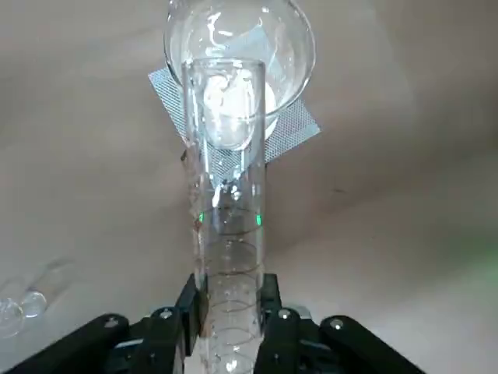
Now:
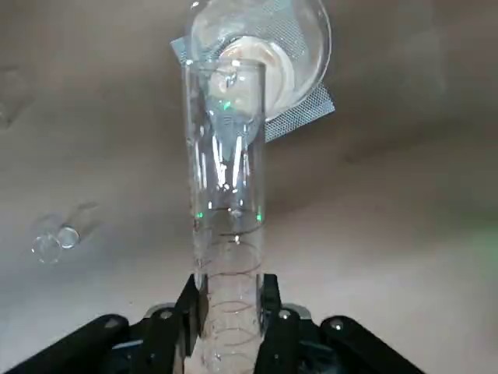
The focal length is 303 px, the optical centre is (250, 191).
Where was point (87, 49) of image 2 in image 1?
[61, 98]
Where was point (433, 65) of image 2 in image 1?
[403, 94]
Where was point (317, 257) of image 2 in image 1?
[319, 298]
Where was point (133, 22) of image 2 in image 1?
[109, 70]
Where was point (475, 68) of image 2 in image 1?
[441, 95]
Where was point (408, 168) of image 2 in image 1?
[398, 194]
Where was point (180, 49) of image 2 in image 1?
[158, 81]
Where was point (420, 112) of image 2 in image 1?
[400, 138]
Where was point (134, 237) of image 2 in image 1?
[112, 295]
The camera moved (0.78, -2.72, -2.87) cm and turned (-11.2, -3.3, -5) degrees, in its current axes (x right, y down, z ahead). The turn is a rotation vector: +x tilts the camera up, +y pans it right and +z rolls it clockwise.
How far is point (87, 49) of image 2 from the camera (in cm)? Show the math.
Match in image 1: (61, 98)
Lens distortion: small
Corrected for the turn = (61, 98) rotated by (11.2, 3.3, 5) degrees = (81, 16)
Parallax in y = 16 − 49 = -33 px
Pixels from centre = 16 − 191 = -175 px
Depth = (focal length × move down − pixels from centre × move ahead) / parallax = (303 × (-2.72) − (-175) × (-2.87)) / (-33) = (-824.16 − 502.25) / (-33) = -1326.41 / (-33) = 40.2 cm
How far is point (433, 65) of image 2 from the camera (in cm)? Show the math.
Match in image 1: (403, 94)
Lens distortion: small
Corrected for the turn = (403, 94) rotated by (11.2, 3.3, 5) degrees = (452, 36)
Parallax in y = 36 − 65 = -29 px
Pixels from centre = 36 − 191 = -155 px
Depth = (focal length × move down − pixels from centre × move ahead) / parallax = (303 × (-2.72) − (-155) × (-2.87)) / (-29) = (-824.16 − 444.85) / (-29) = -1269.01 / (-29) = 43.8 cm
